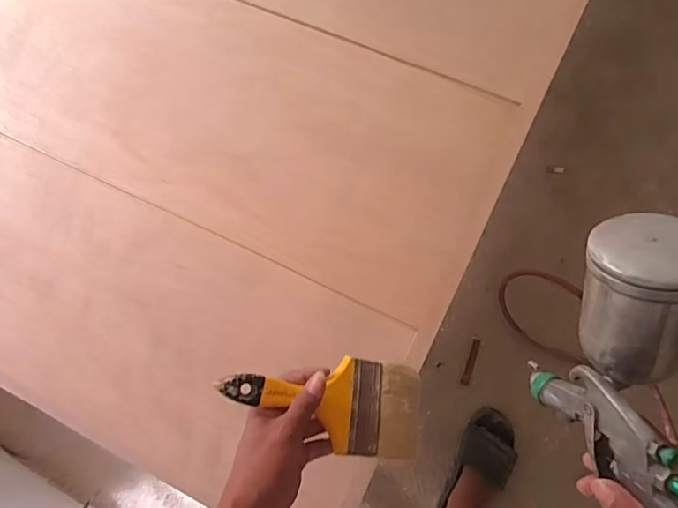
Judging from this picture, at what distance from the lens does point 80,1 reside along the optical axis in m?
0.69

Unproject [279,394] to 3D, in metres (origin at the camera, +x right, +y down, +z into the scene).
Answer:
(-0.058, 0.138, 0.481)

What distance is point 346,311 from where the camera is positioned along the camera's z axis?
0.62 metres

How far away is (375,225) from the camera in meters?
0.62

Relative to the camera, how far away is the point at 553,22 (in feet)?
1.91

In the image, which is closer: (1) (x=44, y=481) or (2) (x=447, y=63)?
(2) (x=447, y=63)

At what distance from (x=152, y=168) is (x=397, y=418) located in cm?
44.6

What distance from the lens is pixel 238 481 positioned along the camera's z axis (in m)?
0.44

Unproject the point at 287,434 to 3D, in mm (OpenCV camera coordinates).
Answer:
(-48, 166, 452)

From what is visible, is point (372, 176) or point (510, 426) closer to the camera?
point (372, 176)

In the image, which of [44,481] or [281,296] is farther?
[44,481]

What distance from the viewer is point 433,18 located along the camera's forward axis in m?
0.62

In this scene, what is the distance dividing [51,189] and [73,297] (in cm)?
15.5

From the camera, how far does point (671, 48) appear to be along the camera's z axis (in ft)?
3.86

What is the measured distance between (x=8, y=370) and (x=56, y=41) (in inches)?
18.86

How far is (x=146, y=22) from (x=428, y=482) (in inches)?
44.12

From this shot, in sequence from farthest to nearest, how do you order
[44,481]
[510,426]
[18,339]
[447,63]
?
[44,481] → [510,426] → [18,339] → [447,63]

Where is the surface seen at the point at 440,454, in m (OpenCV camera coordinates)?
(0.246, 0.484, 1.183)

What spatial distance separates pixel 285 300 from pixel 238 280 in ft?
0.22

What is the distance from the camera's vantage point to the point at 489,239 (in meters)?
1.18

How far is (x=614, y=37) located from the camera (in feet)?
3.83

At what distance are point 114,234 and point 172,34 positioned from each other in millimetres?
278

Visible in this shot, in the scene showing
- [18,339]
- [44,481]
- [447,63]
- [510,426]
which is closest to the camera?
[447,63]
